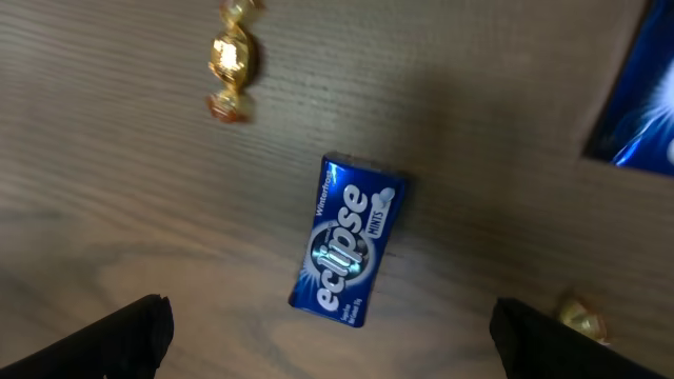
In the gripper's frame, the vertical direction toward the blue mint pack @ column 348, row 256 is down.
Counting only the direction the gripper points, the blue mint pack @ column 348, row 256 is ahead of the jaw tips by 47 mm.
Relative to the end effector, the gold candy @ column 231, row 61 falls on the left.
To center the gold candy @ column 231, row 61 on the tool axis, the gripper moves 48 mm left and 53 mm up.
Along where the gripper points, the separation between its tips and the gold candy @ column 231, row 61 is 88 mm.
